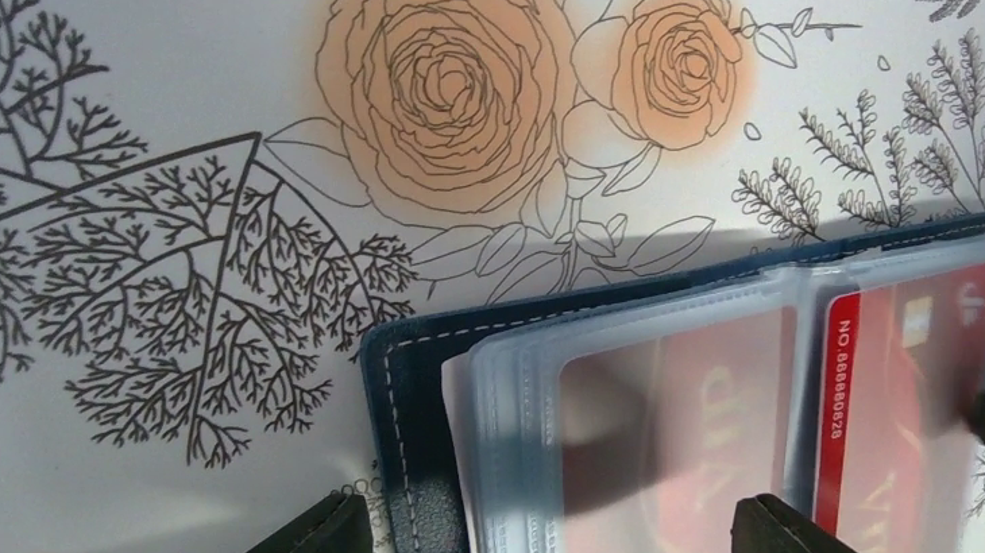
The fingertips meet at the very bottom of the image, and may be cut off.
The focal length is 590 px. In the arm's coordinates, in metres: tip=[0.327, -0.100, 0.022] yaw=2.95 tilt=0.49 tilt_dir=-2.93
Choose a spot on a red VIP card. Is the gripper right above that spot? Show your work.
Red VIP card: pixel (908, 351)
Spot straight below the gripper: (550, 520)
Offset right in the picture ≈ 0.090 m
Offset up in the picture ≈ 0.016 m
Picture right, in the arm's axes = (cos(yaw), sin(yaw)) = (cos(2.95), sin(2.95)) = (-0.982, 0.190)
Picture up, in the arm's axes = (-sin(yaw), cos(yaw)) = (-0.190, -0.982)
Move = offset right · picture right + offset up · picture up = 0.090 · (-0.982, 0.190) + 0.016 · (-0.190, -0.982) = (-0.091, 0.001) m
Goal = tip + move = (0.327, -0.100) + (-0.091, 0.001) = (0.236, -0.099) m
Distance to move = √((-0.091)² + 0.001²) = 0.091 m
Lined up (within 0.02 m)? 0.091 ≥ 0.02, so no
